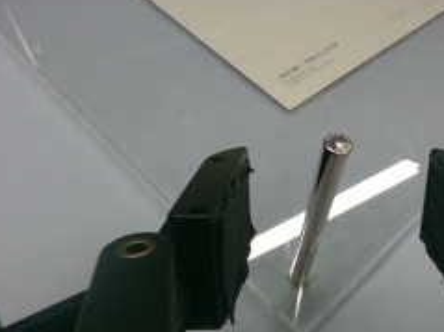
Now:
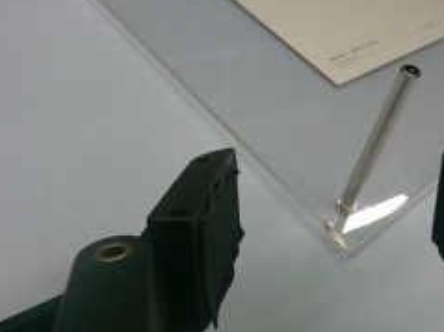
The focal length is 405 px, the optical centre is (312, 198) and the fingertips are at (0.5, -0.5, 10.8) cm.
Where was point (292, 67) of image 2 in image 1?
[234, 93]
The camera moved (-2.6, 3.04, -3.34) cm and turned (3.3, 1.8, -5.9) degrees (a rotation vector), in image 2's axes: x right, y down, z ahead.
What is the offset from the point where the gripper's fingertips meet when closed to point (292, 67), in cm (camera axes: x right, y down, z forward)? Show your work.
Same point in image 1: (234, 93)
Lens distortion: small
With the camera's turn undone = (234, 93) rotated by (-3.3, -1.8, 5.9) degrees = (232, 109)
Shift in x = 232 − 292 = -60 px
Pixels from centre = 232 − 312 = -80 px
Depth = (focal length × move right − pixels from centre × move ahead) / shift = (405 × (-2.6) − (-80) × (-3.34)) / (-60) = (-1053 − 267.2) / (-60) = -1320.2 / (-60) = 22.0 cm
Right of the camera = (x − centre x) × depth / focal length = (292 − 312) × 22.0 / 405 = -1.1 cm
Down from the camera = (y − centre y) × depth / focal length = (67 − 198) × 22.0 / 405 = -7.1 cm
From the fingertips = (right, down, depth) − fingertips = (-1.1, -7.1, 22.0) − (0.5, -0.5, 10.8) = (-1.6, -6.6, 11.2) cm
Is that point where the fingertips would close? no
